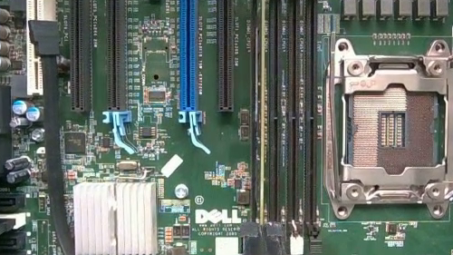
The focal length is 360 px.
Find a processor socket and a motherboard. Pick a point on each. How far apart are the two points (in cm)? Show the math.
Processor socket: pixel (390, 140), depth ≈ 20.3 cm
Motherboard: pixel (259, 70), depth ≈ 20.2 cm
Offset in the image plane ≈ 8.4 cm
Depth offset = 20.3 - 20.2 = 0.1 cm
Straight-line distance = √(offset in the image plane² + depth offset²) = √(8.4² + 0.1²) = 8.4 cm
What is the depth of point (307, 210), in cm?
20.3
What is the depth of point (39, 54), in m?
0.182
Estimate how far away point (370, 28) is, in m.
0.204
